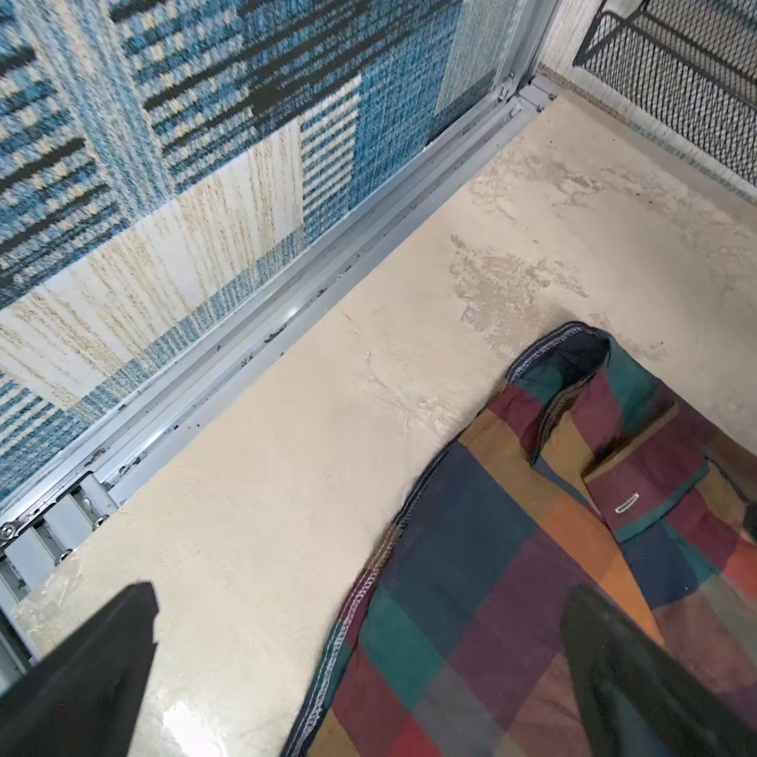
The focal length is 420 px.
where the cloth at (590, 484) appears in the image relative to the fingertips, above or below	above
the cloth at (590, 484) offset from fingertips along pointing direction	0.17m
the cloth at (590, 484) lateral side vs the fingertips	right
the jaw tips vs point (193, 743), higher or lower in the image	higher
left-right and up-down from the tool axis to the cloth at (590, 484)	0.17m to the right, 0.12m down
